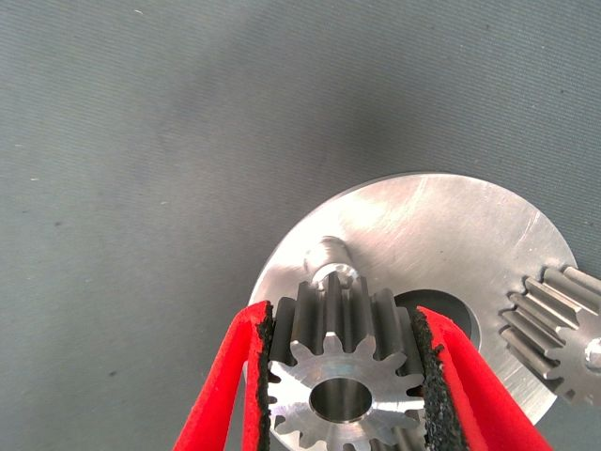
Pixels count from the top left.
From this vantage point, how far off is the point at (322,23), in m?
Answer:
about 0.112 m
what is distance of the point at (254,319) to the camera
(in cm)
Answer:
about 8.8 cm
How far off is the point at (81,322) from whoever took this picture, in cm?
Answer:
about 13.3 cm
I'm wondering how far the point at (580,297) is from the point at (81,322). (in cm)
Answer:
about 17.2 cm
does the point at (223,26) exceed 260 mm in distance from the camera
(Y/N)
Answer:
N
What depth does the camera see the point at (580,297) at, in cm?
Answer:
about 11.5 cm
